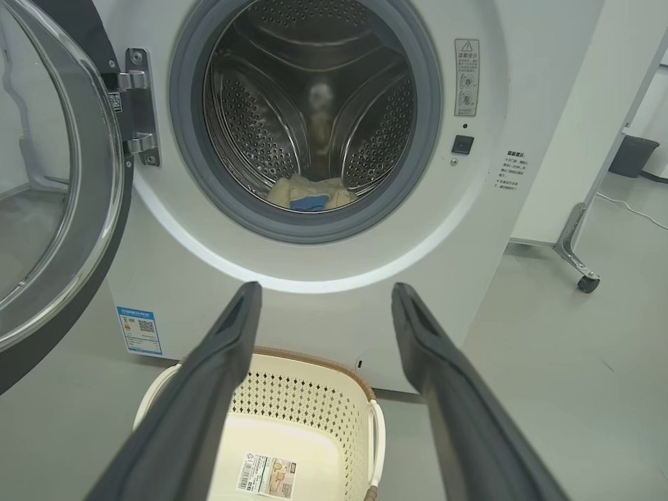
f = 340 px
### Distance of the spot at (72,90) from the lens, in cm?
27.8 cm.

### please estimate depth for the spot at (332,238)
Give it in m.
0.481 m.

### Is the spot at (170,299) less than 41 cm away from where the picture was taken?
No.

